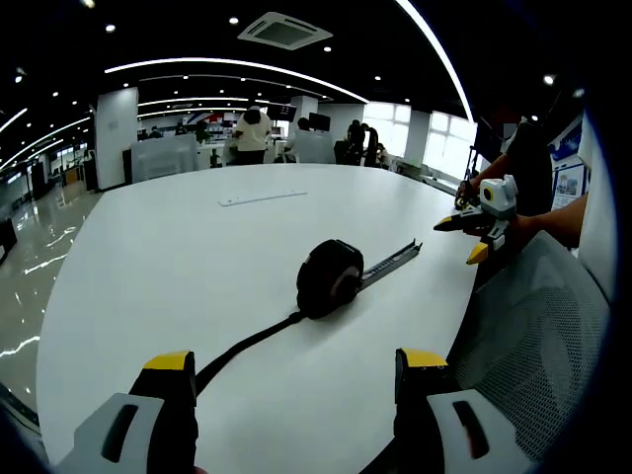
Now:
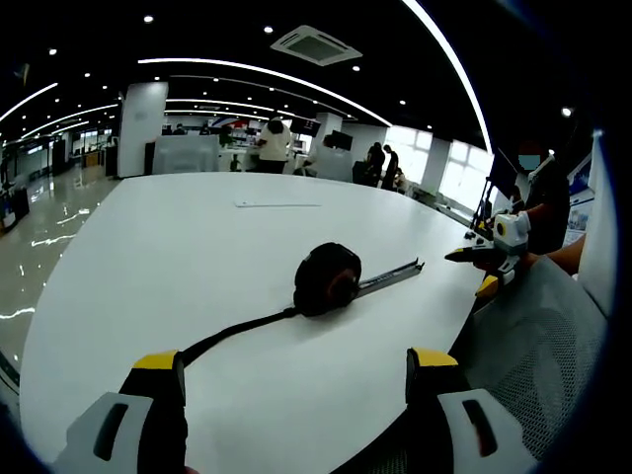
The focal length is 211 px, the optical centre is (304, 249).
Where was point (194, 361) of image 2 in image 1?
[207, 386]
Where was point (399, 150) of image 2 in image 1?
[378, 126]
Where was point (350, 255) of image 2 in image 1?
[351, 251]
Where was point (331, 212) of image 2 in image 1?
[319, 199]
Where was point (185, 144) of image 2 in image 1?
[162, 146]
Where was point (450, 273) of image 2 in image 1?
[447, 249]
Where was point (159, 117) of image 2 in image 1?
[133, 122]
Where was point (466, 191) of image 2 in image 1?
[450, 160]
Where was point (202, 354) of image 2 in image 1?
[214, 376]
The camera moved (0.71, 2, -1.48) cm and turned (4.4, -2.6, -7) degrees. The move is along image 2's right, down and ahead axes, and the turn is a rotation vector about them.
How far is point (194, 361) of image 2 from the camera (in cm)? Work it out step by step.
Same point in image 1: (207, 386)
Lens distortion: too large to triangulate
Depth by eye ≈ 16.0 cm
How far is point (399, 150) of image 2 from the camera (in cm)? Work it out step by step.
Same point in image 1: (378, 126)
Lens distortion: too large to triangulate
Depth by eye ≈ 552.0 cm
